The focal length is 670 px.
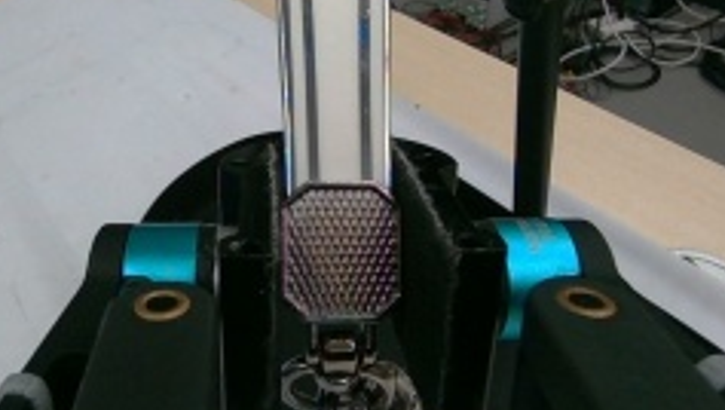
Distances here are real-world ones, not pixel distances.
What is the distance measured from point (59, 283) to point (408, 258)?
0.283m

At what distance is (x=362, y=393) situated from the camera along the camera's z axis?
0.316 ft

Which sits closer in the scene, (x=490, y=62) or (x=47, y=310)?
(x=47, y=310)

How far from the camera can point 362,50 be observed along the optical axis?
0.304 ft

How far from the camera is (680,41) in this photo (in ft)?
5.333

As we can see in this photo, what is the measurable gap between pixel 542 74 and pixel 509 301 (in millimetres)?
137

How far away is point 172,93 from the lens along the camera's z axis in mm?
428

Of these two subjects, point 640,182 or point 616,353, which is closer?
point 616,353

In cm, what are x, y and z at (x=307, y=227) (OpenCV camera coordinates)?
(-0.8, 0.3, 9.3)

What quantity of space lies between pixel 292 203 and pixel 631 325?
0.146 feet

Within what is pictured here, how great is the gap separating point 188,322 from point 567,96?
0.391 m

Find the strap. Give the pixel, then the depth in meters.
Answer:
[328,4], 0.090 meters

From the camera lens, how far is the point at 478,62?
0.450 meters

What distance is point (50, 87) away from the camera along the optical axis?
448 millimetres

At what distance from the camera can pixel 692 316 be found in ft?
0.958

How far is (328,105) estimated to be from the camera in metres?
0.094

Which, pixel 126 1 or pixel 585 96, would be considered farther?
pixel 585 96

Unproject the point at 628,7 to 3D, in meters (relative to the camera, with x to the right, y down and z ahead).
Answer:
(0.611, -0.462, 1.632)
